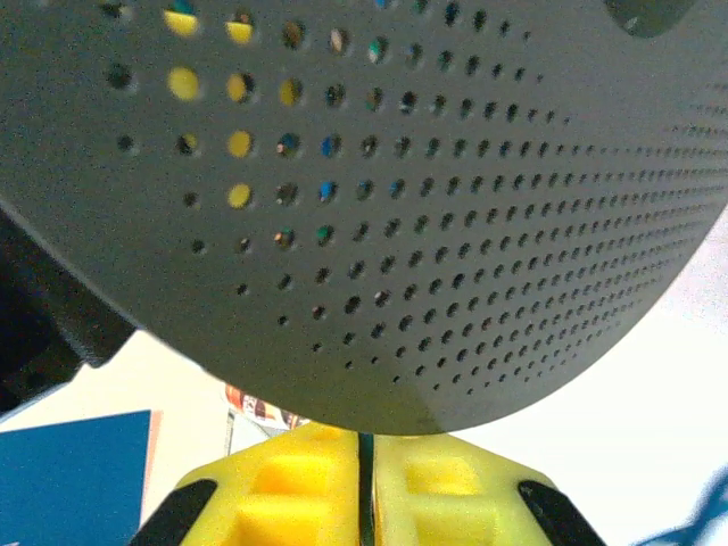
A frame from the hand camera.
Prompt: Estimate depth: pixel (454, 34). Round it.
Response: Estimated at 5 centimetres.

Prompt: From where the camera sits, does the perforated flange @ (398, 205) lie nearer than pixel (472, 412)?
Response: Yes.

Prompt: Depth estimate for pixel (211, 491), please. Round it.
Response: Looks like 6 centimetres.

